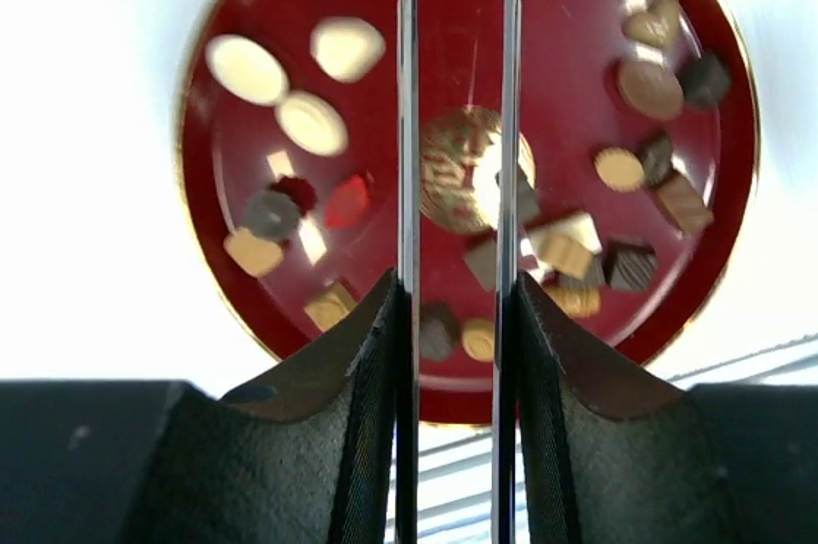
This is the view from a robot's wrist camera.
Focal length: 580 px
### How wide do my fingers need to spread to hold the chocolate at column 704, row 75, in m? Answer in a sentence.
I'd estimate 0.022 meters.

